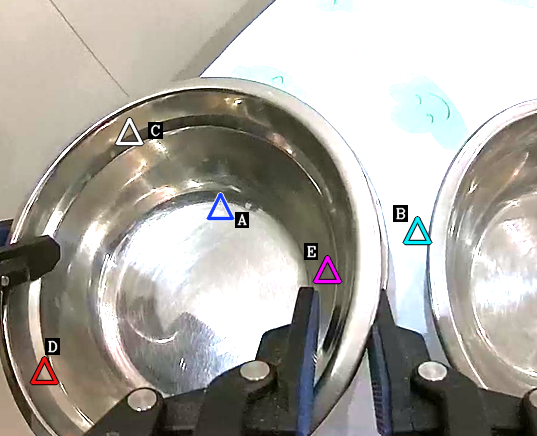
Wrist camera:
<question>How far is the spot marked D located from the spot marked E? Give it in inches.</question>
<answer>approximately 5.9 inches</answer>
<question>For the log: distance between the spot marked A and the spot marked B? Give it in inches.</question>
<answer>approximately 4.3 inches</answer>
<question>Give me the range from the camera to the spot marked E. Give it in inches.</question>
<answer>approximately 5.9 inches</answer>
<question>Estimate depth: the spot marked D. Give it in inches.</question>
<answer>approximately 5.8 inches</answer>
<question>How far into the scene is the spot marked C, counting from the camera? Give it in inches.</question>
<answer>approximately 7.1 inches</answer>
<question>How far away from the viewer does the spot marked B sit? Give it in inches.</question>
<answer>approximately 7.7 inches</answer>
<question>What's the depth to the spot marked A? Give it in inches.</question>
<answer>approximately 7.6 inches</answer>
